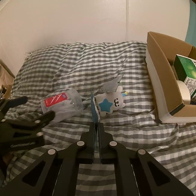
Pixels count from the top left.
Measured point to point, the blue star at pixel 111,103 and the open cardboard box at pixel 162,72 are 0.123 metres apart.
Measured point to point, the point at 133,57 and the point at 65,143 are 0.302 metres apart.
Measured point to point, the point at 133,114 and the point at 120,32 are 0.332 metres apart.
